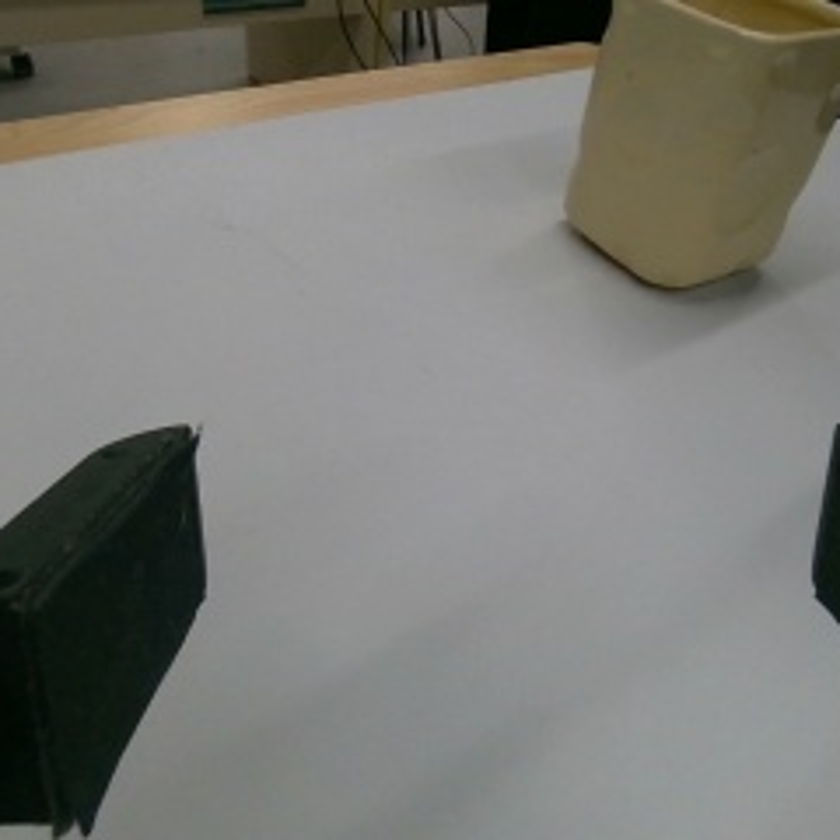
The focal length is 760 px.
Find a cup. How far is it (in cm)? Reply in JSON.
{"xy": [712, 148], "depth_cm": 28.0}
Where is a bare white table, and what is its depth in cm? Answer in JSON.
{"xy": [390, 351], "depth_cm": 28.0}
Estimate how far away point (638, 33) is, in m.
0.28
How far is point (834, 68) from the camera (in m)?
0.28
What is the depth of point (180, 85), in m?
1.87
